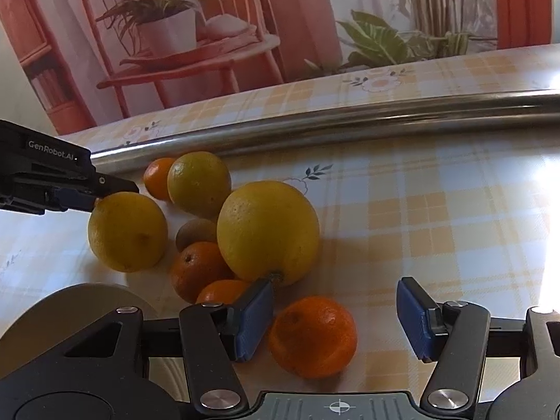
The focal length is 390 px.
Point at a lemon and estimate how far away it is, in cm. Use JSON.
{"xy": [268, 225], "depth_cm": 18.6}
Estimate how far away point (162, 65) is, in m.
0.729
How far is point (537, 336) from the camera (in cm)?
7.4
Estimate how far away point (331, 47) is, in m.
0.678
